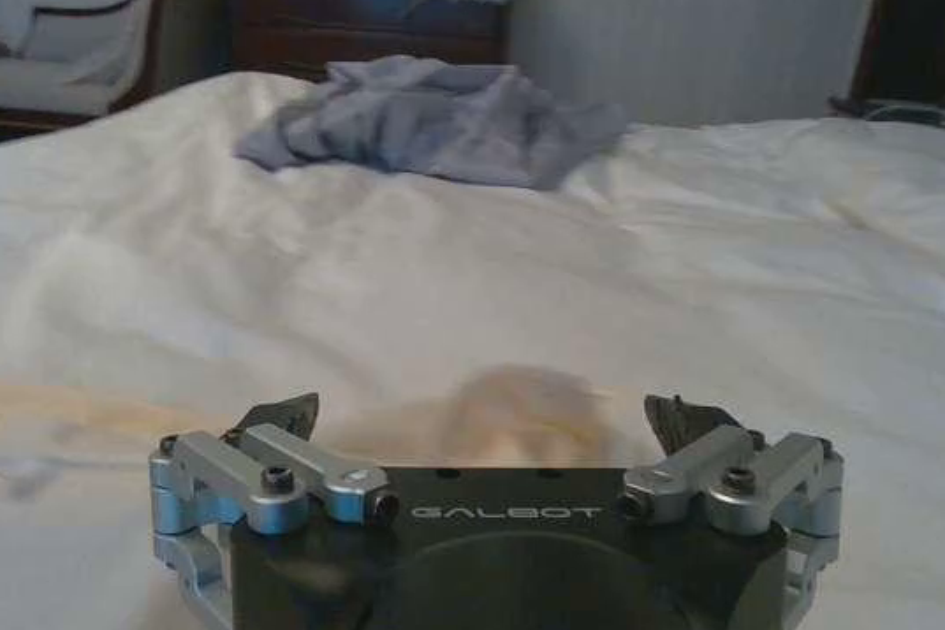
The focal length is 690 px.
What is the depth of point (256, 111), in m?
1.188
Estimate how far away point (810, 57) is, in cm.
312.6
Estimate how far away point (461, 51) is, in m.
2.788
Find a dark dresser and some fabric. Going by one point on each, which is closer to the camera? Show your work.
Dark dresser: pixel (294, 25), depth ≈ 284.2 cm
Fabric: pixel (393, 113), depth ≈ 85.5 cm
Comparison: 85.5 < 284.2
Closer to the camera: fabric
